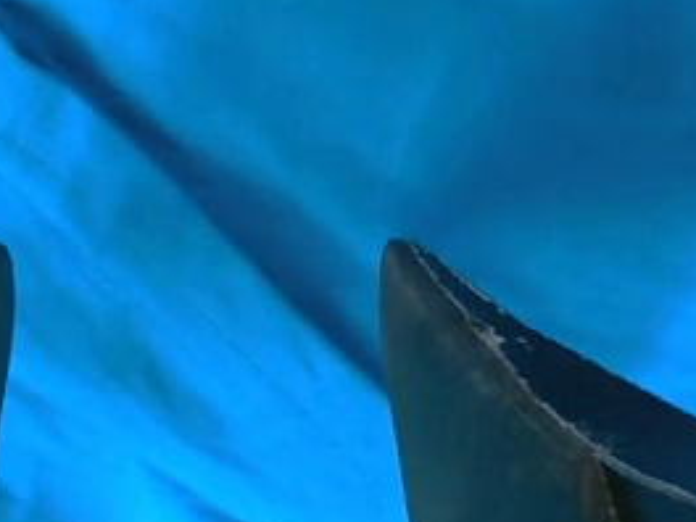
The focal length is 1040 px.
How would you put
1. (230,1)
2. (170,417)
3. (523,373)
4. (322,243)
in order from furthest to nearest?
(170,417) > (322,243) > (230,1) > (523,373)

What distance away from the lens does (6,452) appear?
0.646 ft

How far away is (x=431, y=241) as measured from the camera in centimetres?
15.4

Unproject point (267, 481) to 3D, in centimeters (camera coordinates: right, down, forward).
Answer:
(-1.4, 3.7, 18.3)

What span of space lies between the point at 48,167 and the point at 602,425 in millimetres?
101

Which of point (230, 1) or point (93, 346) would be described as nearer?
point (230, 1)

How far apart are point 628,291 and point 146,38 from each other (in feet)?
0.25

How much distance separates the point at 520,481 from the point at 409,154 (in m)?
0.07

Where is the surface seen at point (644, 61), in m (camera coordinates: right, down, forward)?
(0.038, -0.026, 0.138)

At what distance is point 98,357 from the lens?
0.18 m

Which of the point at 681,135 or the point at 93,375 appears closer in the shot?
the point at 681,135

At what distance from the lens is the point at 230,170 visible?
0.15 metres

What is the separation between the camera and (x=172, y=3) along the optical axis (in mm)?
140

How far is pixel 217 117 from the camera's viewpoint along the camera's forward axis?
0.15 m

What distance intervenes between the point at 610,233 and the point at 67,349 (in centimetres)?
9.0

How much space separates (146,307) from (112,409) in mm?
23

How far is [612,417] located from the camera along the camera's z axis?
9.3 centimetres

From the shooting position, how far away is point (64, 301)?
0.17m

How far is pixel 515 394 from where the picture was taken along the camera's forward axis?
0.10 metres

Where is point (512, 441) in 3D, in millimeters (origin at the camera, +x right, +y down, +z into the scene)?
(14, 15, 94)

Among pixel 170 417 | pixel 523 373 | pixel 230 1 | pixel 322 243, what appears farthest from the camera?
pixel 170 417

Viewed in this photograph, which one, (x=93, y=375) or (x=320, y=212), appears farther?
(x=93, y=375)
